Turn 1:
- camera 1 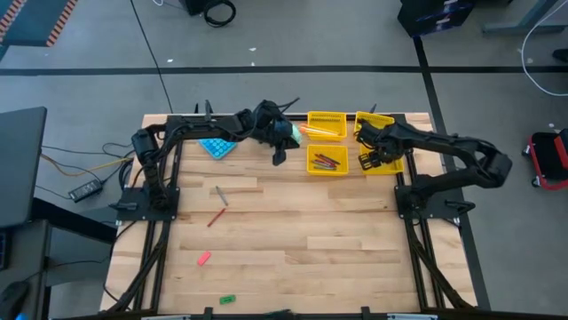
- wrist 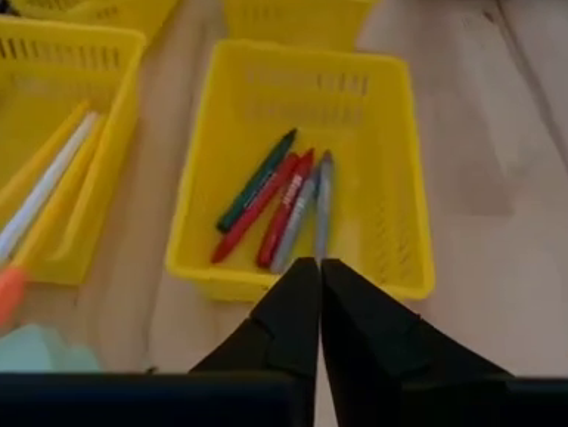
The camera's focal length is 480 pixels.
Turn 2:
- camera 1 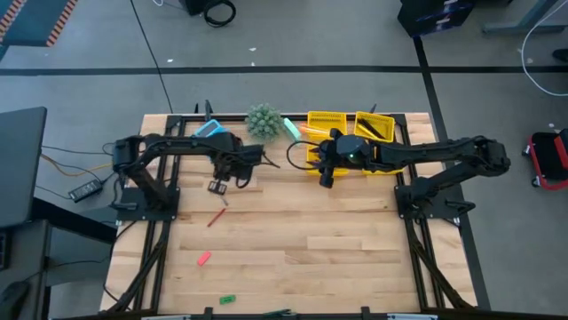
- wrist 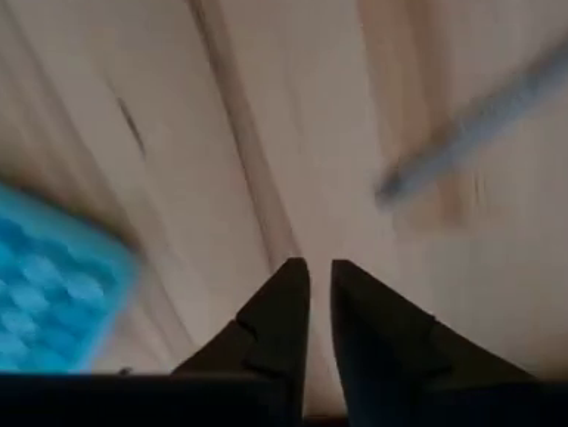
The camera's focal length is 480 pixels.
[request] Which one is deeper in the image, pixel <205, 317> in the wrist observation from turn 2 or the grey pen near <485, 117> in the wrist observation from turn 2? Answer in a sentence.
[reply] Pixel <205, 317> in the wrist observation from turn 2 is deeper.
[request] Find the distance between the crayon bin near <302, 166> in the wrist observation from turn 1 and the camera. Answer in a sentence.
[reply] That's 29.1cm.
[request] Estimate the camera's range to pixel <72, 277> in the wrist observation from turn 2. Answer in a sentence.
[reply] That's 19.6cm.
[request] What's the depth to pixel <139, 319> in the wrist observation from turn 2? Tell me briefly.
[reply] 24.9cm, roughly.
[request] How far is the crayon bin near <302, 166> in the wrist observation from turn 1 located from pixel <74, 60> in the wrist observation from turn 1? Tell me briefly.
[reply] Looks like 15.4cm.
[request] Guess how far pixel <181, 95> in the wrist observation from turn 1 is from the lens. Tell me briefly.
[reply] Around 32.9cm.
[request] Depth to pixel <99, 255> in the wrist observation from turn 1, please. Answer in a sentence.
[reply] That's 25.8cm.
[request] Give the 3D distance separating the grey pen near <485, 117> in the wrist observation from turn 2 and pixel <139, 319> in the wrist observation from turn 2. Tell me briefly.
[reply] Roughly 18.9cm in a straight line.
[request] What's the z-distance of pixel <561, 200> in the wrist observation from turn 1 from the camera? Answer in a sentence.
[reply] I'd estimate 30.5cm.
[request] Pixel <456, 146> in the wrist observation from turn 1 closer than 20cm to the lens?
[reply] No
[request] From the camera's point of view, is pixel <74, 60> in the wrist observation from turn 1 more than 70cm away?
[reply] No
